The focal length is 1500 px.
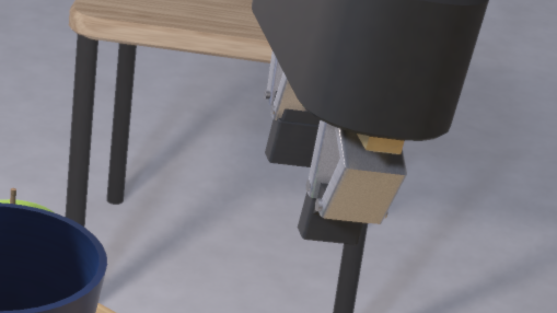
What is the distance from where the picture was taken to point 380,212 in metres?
0.54

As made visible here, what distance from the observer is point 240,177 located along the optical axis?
258.9cm

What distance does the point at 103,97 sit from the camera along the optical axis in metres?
2.83

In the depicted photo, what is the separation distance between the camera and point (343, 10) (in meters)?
0.50

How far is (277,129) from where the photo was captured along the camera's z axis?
60.5 cm

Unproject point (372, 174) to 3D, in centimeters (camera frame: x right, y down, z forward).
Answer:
(3.2, 0.6, 52.1)

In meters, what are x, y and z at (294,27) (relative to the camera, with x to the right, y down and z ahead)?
(0.006, -0.046, 0.536)

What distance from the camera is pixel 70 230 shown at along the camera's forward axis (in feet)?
1.87

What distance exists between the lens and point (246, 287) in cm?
225.3

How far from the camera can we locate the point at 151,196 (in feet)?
8.15

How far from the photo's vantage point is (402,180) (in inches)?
20.68
